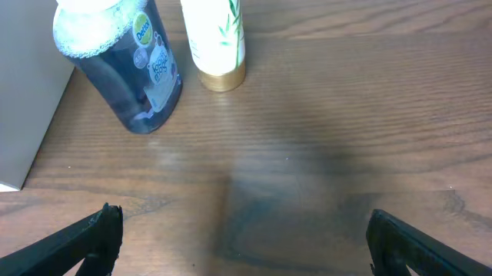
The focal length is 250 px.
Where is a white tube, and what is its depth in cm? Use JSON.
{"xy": [217, 38], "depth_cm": 19.3}
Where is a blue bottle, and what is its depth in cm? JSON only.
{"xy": [134, 64], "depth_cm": 17.2}
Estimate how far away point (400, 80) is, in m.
0.24
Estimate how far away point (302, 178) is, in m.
0.20
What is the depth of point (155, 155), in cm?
21.1
